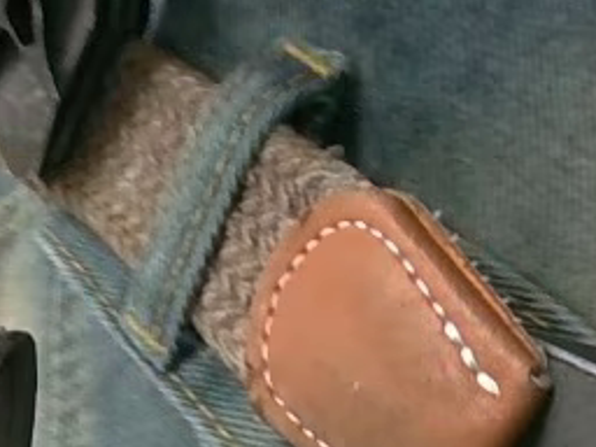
How far is pixel (264, 61) from where the picture was taken, in millimeters? Number only. 140
How far is pixel (327, 189) from where the picture was taken, in millimeters? Number only. 120
How far is pixel (54, 320) from where the picture was taken, in millimeters? Number only. 175
How far is pixel (345, 168) from where the picture was taken, in millimeters? Number only. 120
How far is pixel (355, 345) from where the picture was taken, in millimeters? Number only. 115
How far is pixel (515, 350) from where the picture was taken, in millimeters? Number only. 108
Give the 3D distance separating pixel (327, 189) and pixel (355, 345). (Unit: millimeters) Number only. 20
